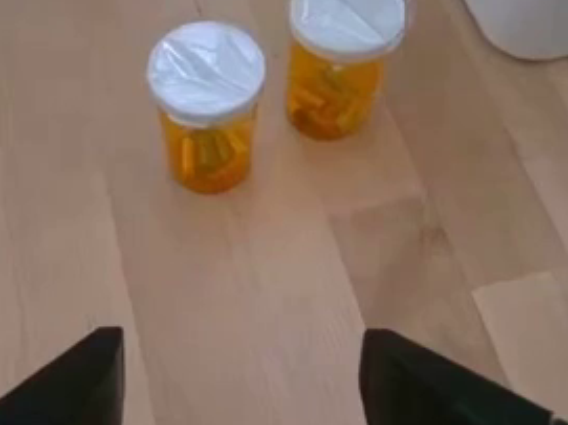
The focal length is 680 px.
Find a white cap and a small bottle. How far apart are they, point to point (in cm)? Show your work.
White cap: at (208, 63), depth ≈ 25.7 cm
Small bottle: at (346, 5), depth ≈ 26.4 cm
Gap in the image plane ≈ 6.0 cm
Depth gap = 26.4 - 25.7 = 0.7 cm
Total distance = √(gap in the image plane² + depth gap²) = √(6.0² + 0.7²) = 6.0 cm
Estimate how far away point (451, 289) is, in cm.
28.2
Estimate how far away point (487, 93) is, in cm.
32.3
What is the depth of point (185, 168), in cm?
29.4
